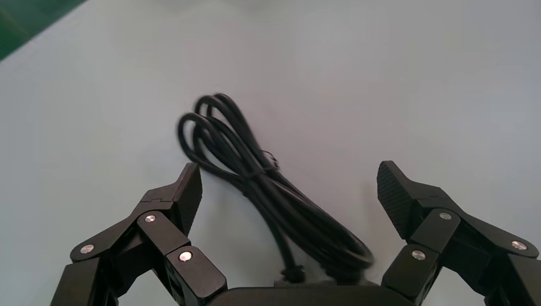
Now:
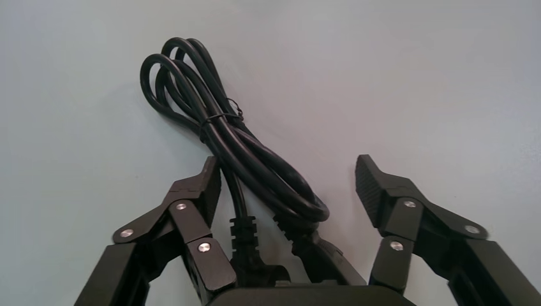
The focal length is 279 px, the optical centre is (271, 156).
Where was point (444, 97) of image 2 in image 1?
[470, 124]
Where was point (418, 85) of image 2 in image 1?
[442, 115]
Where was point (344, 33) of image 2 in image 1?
[363, 70]
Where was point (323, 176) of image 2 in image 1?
[360, 215]
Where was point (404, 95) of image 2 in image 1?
[430, 127]
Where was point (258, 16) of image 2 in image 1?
[278, 61]
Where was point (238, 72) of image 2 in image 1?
[266, 118]
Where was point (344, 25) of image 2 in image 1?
[361, 62]
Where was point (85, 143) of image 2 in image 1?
[130, 199]
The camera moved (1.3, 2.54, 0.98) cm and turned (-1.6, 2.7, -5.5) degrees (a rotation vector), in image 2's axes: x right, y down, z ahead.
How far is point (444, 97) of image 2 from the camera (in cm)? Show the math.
In image 1: (470, 124)
Lens distortion: small
With the camera's turn undone = (470, 124) rotated by (1.6, -2.7, 5.5) degrees = (454, 135)
Disparity in y = 135 - 97 = 38 px
Pixels from centre = 135 - 156 = -21 px
Depth = (focal length · move down - pixels from centre · move ahead) / disparity = (279 · 2.54 - (-21) · 0.98) / 38 = (708.66 - (-20.58)) / 38 = 729.24 / 38 = 19.2 cm
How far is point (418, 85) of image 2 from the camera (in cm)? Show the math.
In image 1: (442, 115)
Lens distortion: small
With the camera's turn undone = (442, 115) rotated by (1.6, -2.7, 5.5) degrees = (428, 124)
Disparity in y = 124 - 85 = 39 px
Pixels from centre = 124 - 156 = -32 px
Depth = (focal length · move down - pixels from centre · move ahead) / disparity = (279 · 2.54 - (-32) · 0.98) / 39 = (708.66 - (-31.36)) / 39 = 740.02 / 39 = 19.0 cm
